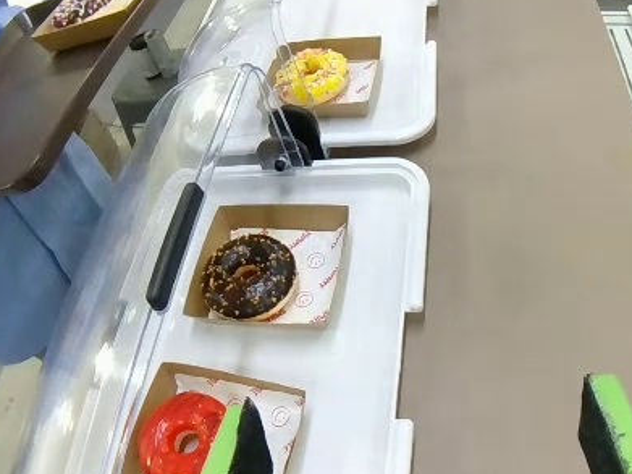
[request] Pixel <611, 104> — depth in inches?
[reply] 24
[request] Depth of pixel <78, 304> from the viewer in inches?
[reply] 16
[request] Pixel <472, 295> is how far from the camera in inches?
[reply] 20
[request] Tell me the distance between the camera and pixel <424, 243>. Report lengths in inches.
[reply] 21
[request] Is the camera more than 27 inches away from pixel <484, 435>? True or false?
[reply] False
[request] What's the range from the camera to pixel <220, 398> in inches?
[reply] 19
[request] How far do you reckon pixel <463, 199> is from pixel <220, 398> in inches?
[reply] 12
